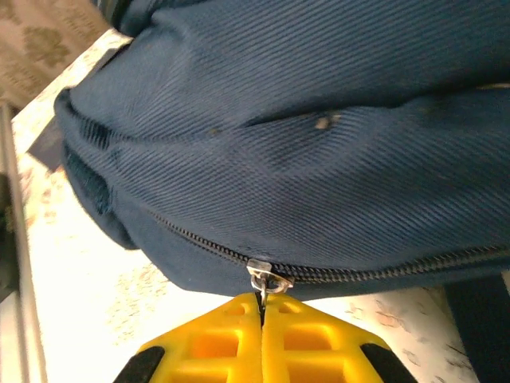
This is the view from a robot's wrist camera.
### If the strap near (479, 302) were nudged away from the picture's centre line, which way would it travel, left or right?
Right.

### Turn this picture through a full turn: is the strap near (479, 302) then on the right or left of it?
Right.

